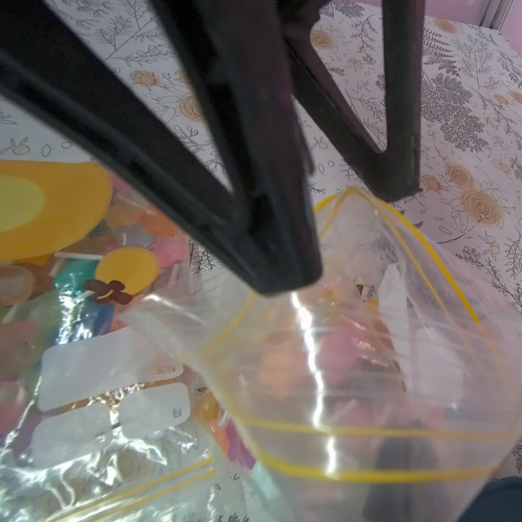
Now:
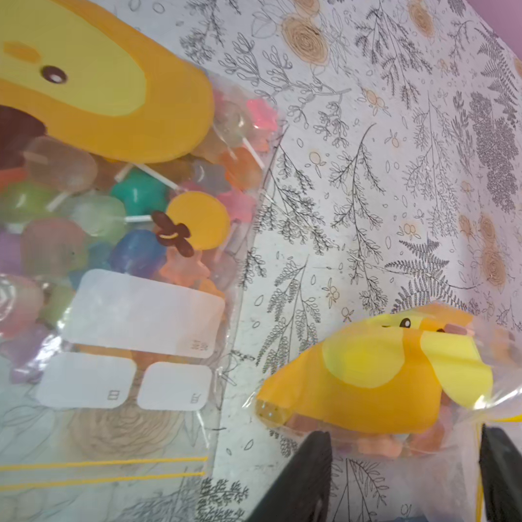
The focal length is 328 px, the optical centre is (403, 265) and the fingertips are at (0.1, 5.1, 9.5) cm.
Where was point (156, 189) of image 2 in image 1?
[83, 265]
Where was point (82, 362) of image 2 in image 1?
[64, 421]
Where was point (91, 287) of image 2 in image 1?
[50, 361]
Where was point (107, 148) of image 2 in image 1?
[22, 251]
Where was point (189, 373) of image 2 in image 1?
[162, 393]
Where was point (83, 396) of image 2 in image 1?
[74, 449]
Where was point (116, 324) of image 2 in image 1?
[79, 380]
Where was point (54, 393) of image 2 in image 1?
[49, 456]
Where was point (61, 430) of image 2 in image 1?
[67, 484]
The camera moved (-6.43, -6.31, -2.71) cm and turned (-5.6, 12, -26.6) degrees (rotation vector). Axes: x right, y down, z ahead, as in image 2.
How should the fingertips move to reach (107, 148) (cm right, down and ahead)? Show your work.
In image 1: (22, 251)
Lens distortion: small
Corrected for the turn = (22, 251) rotated by (5.6, -12, 26.6) degrees = (-136, -49)
Parallax in x = -136 − 107 = -243 px
Pixels from centre = -136 − 403 = -539 px
Depth = (focal length × move right − pixels from centre × move ahead) / parallax = (328 × (-6.43) − (-539) × (-2.71)) / (-243) = (-2109.04 − 1460.69) / (-243) = -3569.73 / (-243) = 14.7 cm
Right of the camera ≈ -13.3 cm
Down from the camera ≈ -4.9 cm
Offset = (right, down, depth) − fingertips = (-13.3, -4.9, 14.7) − (0.1, 5.1, 9.5) = (-13.4, -10.0, 5.2) cm
Between the fingers? no
